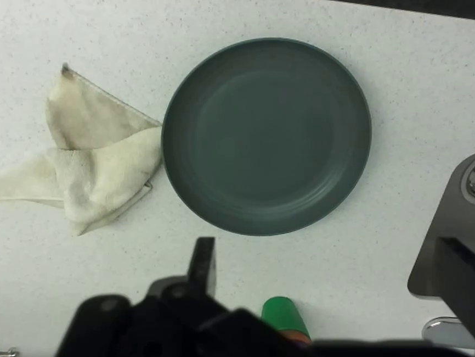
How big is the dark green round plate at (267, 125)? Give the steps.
Actual size ≈ 25.4 cm
Opposite edges: (162, 136), (370, 136)
Size in pixels = 370 − 162 = 208 px
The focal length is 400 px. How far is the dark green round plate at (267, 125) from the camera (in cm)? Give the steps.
Depth = focal length × actual size ÷ size in pixels = 400 × 25.4 ÷ 208 = 48.8 cm
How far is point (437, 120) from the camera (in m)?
0.513
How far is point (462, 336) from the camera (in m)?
0.712
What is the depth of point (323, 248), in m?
0.599
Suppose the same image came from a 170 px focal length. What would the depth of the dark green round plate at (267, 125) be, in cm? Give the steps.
Depth = focal length × actual size ÷ size in pixels = 170 × 25.4 ÷ 208 = 20.8 cm
